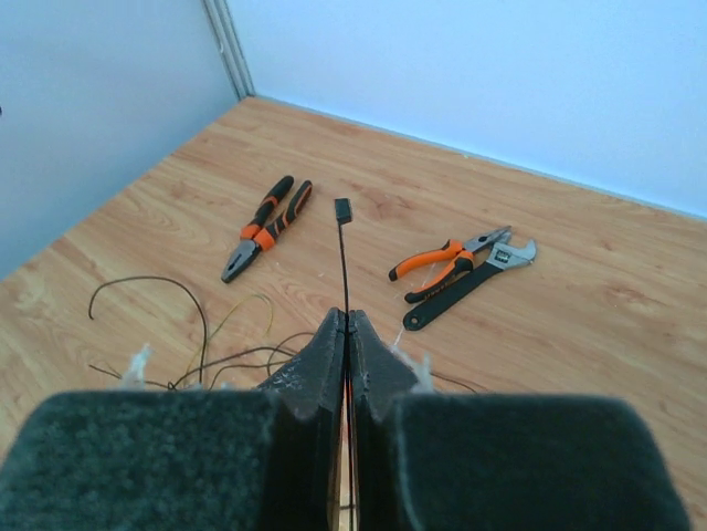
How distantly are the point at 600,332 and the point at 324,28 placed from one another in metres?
0.590

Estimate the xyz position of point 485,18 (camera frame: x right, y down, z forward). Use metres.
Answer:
(0.167, -0.301, 0.524)

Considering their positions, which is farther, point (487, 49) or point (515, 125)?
point (515, 125)

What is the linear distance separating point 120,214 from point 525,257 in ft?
2.000

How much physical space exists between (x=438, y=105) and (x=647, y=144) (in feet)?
0.927

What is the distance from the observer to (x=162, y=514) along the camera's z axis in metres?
0.028

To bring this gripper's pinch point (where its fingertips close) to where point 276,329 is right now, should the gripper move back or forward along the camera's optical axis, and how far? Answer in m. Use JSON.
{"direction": "forward", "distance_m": 0.355}

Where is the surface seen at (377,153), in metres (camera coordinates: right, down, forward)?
(0.043, -0.176, 0.691)

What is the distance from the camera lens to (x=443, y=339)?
0.464 meters

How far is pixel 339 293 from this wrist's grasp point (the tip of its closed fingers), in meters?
0.374

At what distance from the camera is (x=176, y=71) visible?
779 millimetres

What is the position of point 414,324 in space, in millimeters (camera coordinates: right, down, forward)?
(71, 68, 474)

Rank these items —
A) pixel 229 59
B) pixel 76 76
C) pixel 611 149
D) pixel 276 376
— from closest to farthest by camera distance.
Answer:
pixel 276 376
pixel 611 149
pixel 76 76
pixel 229 59

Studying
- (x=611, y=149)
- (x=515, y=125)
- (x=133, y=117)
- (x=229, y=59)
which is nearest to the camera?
(x=611, y=149)

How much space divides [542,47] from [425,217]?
24.6 cm

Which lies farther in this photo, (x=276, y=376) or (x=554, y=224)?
(x=554, y=224)

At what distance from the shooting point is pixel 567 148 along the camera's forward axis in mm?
576

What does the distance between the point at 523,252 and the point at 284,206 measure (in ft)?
1.107

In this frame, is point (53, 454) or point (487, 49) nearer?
point (53, 454)

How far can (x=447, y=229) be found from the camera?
1.850 feet

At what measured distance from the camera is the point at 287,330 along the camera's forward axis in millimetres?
500

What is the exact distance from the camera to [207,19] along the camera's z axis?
790mm

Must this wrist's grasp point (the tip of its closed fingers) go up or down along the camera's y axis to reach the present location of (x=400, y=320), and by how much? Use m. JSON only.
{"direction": "down", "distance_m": 0.046}

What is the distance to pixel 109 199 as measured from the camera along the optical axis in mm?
724

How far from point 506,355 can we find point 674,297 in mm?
196

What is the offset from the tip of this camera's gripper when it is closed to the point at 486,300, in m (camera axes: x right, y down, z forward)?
(0.161, 0.023, 0.337)

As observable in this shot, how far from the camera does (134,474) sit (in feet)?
0.099
